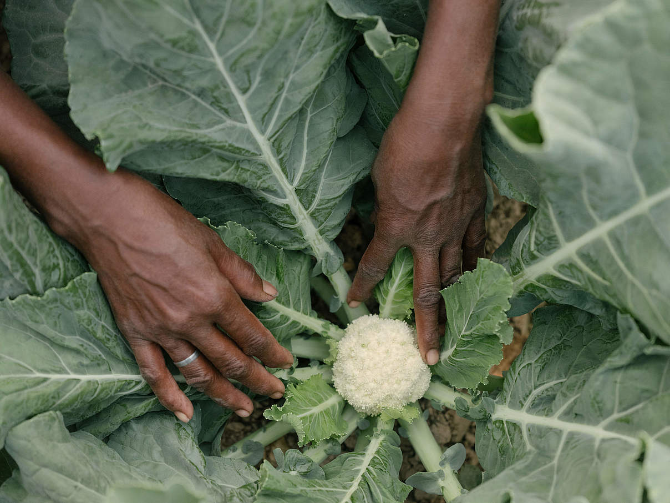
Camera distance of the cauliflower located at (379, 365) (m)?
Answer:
I'd say 0.486 metres.
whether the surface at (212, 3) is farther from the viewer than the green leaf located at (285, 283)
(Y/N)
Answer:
N.
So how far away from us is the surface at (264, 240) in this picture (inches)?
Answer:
Maybe 19.6 inches.
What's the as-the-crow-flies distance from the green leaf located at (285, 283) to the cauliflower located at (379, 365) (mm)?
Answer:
About 80 millimetres.
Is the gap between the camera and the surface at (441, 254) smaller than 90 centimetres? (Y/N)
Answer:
Y.
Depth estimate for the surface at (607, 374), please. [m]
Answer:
The camera is 0.400 metres from the surface at (607, 374).
